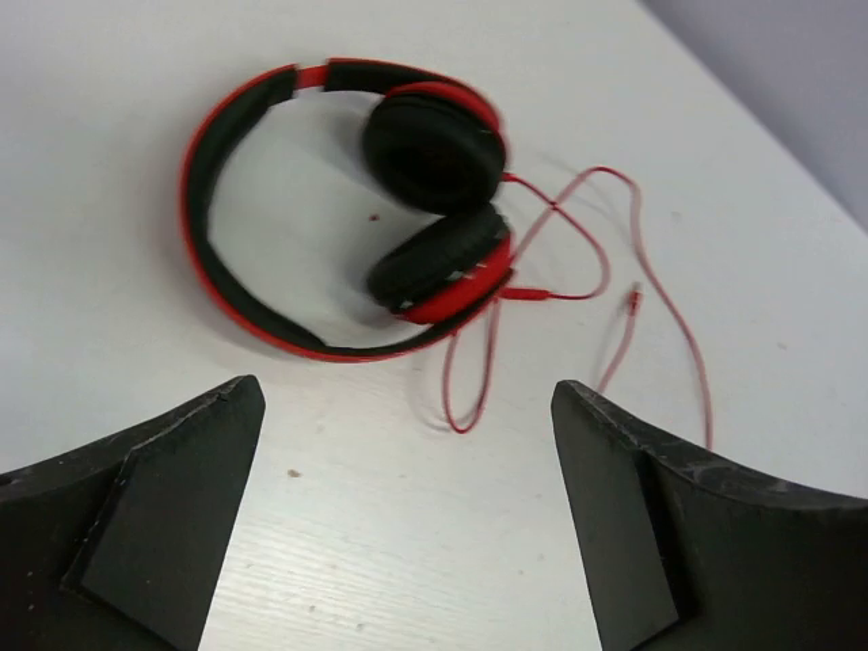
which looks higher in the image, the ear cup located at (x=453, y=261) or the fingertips The ear cup located at (x=453, y=261).
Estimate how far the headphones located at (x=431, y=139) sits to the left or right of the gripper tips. 0.008 metres to the right.
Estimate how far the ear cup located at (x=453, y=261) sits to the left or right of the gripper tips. 0.020 metres to the right.
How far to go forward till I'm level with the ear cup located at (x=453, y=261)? 0.120 metres.
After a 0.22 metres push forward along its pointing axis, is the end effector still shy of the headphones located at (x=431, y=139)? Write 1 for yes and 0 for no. 0
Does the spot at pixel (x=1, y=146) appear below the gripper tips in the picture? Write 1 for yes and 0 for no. 0.
